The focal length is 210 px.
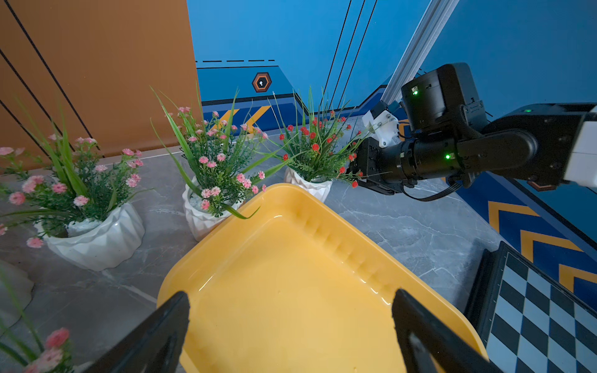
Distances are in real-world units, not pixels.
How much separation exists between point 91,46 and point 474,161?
0.537m

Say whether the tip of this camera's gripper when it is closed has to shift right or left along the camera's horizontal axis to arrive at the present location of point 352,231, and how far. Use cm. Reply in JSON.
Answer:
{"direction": "right", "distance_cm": 9.5}

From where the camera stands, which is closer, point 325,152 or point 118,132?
point 325,152

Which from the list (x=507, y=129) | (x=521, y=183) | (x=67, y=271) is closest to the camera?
(x=507, y=129)

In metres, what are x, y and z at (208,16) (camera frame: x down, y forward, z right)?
(-0.262, 0.351, -0.140)

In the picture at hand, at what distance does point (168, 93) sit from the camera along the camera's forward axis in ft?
1.320

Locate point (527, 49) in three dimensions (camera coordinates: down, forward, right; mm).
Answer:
(-267, 446, 504)

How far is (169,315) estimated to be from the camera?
77 mm

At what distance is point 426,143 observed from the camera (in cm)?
28.3

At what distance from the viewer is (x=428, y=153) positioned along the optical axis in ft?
0.918

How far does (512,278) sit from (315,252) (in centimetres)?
35.0

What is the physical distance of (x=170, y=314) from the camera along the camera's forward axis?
0.254 ft

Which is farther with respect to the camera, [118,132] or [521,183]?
[521,183]

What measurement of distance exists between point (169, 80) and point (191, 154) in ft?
0.669

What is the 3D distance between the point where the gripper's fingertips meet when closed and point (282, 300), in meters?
0.242

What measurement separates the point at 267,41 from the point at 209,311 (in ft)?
1.500

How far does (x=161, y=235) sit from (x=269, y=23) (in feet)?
1.337

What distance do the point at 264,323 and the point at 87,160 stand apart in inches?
11.11

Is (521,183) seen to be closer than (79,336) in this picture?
No

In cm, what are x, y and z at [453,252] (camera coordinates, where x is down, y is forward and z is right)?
(13.1, 42.0, 32.4)

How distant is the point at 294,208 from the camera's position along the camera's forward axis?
0.377 meters

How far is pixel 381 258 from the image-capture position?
31.3 cm

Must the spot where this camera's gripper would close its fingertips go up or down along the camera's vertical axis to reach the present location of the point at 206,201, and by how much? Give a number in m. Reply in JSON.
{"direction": "up", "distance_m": 0.031}

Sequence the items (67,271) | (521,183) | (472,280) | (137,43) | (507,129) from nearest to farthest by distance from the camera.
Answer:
(507,129) < (67,271) < (137,43) < (472,280) < (521,183)

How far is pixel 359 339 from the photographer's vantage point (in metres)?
0.297

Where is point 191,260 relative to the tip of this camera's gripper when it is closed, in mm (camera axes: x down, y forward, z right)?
(40, 166, -127)

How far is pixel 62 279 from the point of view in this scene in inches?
10.85
